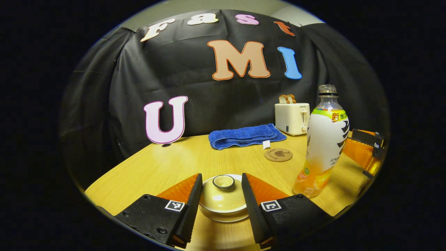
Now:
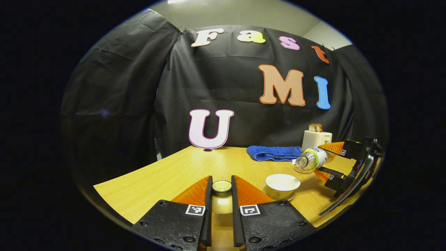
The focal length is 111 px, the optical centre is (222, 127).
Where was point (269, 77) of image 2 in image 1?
[221, 52]
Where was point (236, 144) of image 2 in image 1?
[197, 132]
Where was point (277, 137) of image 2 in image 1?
[243, 116]
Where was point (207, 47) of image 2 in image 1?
[155, 38]
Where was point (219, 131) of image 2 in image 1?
[175, 121]
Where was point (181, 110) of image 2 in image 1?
[134, 107]
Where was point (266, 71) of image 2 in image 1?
[217, 46]
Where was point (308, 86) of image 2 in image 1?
[271, 56]
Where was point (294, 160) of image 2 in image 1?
[265, 142]
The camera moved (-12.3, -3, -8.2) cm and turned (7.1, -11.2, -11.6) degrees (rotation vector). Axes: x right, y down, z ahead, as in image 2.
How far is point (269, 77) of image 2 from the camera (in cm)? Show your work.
Match in image 1: (221, 52)
Lens distortion: too large to triangulate
Estimated depth: about 62.9 cm
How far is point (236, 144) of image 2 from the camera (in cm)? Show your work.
Match in image 1: (197, 132)
Lens distortion: small
Corrected for the turn = (197, 132) rotated by (-7.1, 11.2, 11.6) degrees = (217, 143)
Disparity in x = 217 - 236 = -19 px
Pixels from centre = 217 - 222 = -5 px
Depth = (focal length * move right - pixels from centre * move ahead) / disparity = (111 * (-12.3) - (-5) * (-8.2)) / (-19) = (-1365.3 - 41) / (-19) = -1406.3 / (-19) = 74.0 cm
